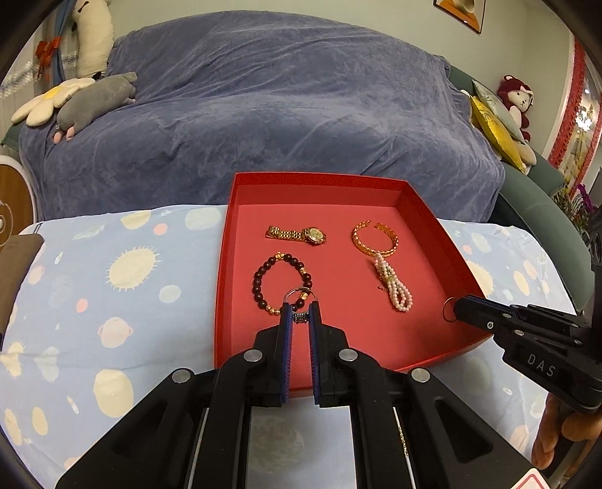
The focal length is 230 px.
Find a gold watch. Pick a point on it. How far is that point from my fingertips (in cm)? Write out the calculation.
Where the fingertips would meet: pixel (302, 314), depth ≈ 13.1 cm
Gold watch: pixel (312, 235), depth ≈ 26.1 cm
Ahead = object depth − fingertip depth = 26.1 − 13.1 = 13.0 cm
Right of the fingertips ≈ 1.1 cm
Down from the fingertips ≈ -5.5 cm
Total distance = √(ahead² + right² + down²) = √(13.0² + 1.1² + (-5.5)²) = 14.2 cm
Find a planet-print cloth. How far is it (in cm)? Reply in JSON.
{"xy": [116, 301], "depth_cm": 17.7}
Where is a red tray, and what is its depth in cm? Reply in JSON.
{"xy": [427, 262], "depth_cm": 26.6}
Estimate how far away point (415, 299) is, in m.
0.228
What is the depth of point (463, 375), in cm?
17.2
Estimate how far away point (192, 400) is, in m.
0.056
